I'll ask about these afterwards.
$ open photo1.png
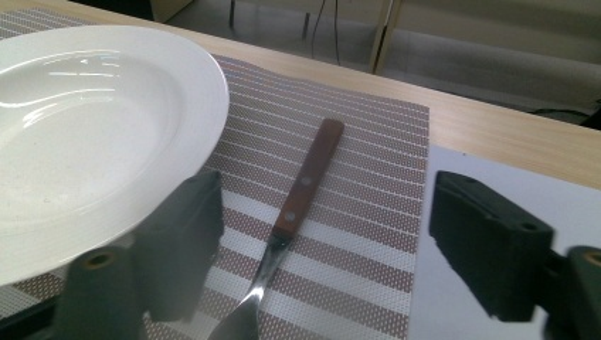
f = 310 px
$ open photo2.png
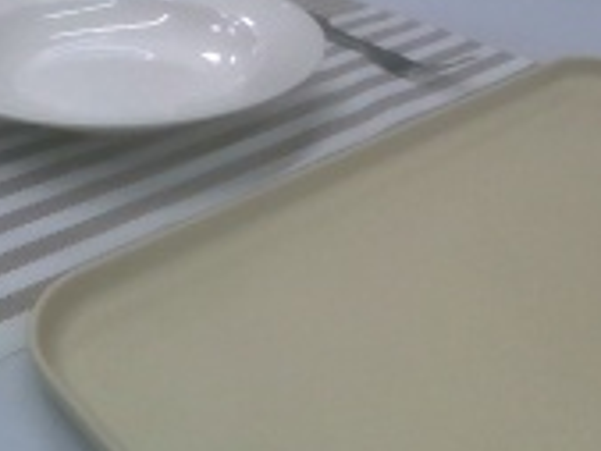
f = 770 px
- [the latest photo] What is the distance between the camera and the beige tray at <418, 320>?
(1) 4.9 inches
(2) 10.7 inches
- 2
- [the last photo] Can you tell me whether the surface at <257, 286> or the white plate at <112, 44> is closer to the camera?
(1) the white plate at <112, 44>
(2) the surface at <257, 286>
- 2
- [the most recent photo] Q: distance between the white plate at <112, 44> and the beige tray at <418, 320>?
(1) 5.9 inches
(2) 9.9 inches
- 2
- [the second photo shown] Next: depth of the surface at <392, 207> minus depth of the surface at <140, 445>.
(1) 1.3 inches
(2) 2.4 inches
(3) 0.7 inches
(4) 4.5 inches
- 4
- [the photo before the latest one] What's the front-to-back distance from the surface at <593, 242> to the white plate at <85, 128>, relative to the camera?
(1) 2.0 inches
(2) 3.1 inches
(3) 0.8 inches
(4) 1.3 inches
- 4
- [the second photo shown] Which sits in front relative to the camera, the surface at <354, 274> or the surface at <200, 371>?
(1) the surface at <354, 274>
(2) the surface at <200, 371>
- 2
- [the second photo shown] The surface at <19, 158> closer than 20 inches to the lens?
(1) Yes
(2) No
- 1
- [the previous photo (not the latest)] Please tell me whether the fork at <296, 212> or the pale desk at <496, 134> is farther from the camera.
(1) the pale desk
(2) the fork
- 1
